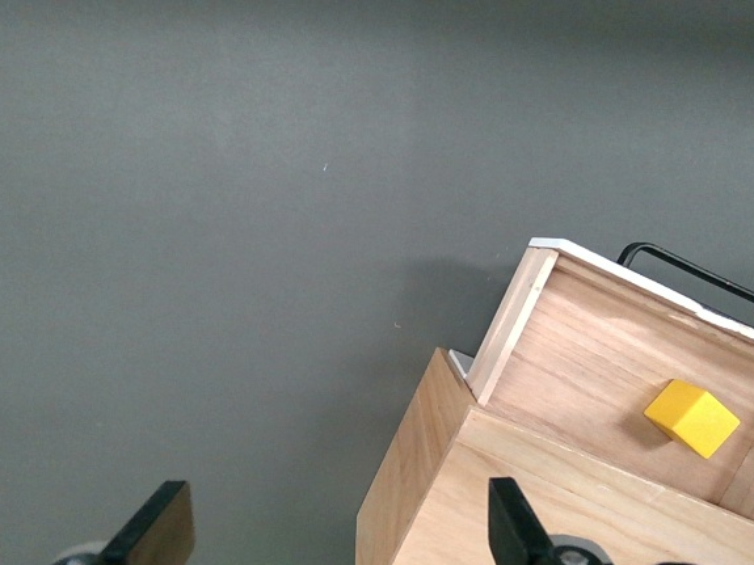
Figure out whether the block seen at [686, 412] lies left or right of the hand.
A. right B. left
A
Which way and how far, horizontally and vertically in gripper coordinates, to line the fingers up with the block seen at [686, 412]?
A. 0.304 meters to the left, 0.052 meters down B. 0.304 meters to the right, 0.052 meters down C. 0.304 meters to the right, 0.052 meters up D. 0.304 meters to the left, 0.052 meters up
B
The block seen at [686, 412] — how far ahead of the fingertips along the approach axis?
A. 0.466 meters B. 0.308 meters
B
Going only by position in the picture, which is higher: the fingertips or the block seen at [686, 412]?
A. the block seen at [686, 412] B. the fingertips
A
